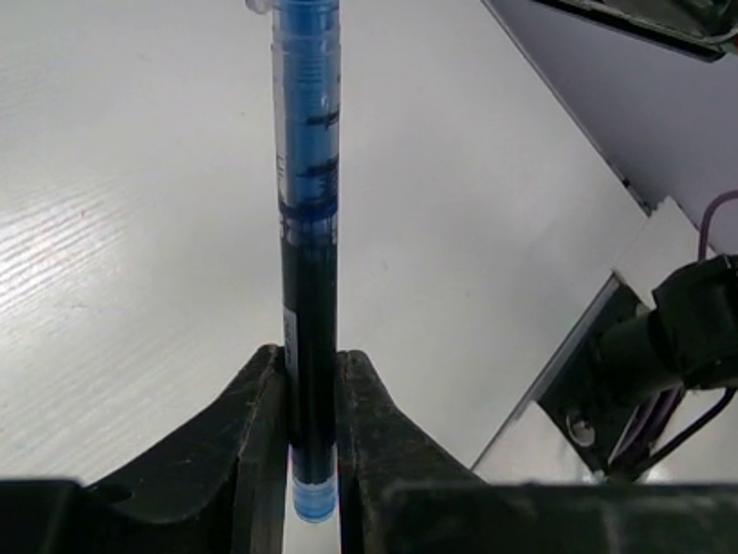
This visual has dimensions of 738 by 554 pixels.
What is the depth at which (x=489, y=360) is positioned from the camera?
1.726 feet

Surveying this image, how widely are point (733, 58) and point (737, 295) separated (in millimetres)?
333

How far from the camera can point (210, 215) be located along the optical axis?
0.43 meters

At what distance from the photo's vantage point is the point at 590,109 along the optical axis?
31.55 inches

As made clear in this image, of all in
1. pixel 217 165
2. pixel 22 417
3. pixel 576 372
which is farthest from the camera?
pixel 576 372

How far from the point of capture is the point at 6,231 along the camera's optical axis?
1.165 feet

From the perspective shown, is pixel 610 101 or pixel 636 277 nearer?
pixel 636 277

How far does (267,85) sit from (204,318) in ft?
0.65

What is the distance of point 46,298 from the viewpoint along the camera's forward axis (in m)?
0.35

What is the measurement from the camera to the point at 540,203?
65.4 cm

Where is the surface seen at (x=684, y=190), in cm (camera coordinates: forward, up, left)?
(78.7, 9.5, -34.6)

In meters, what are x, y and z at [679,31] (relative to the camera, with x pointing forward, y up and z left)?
(0.113, 0.039, -0.049)

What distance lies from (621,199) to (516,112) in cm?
15.2

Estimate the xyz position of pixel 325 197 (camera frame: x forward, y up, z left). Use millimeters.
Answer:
(105, 12, 7)

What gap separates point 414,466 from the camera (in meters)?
0.08

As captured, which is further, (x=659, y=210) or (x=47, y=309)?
(x=659, y=210)

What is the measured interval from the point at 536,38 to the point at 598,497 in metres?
0.83

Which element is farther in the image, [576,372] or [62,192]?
[576,372]

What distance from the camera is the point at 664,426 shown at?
0.61 meters

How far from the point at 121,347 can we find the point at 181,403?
0.04 meters

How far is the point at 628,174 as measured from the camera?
0.81m

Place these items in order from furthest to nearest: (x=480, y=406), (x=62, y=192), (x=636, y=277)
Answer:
(x=636, y=277) > (x=480, y=406) > (x=62, y=192)

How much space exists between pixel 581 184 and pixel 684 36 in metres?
0.62
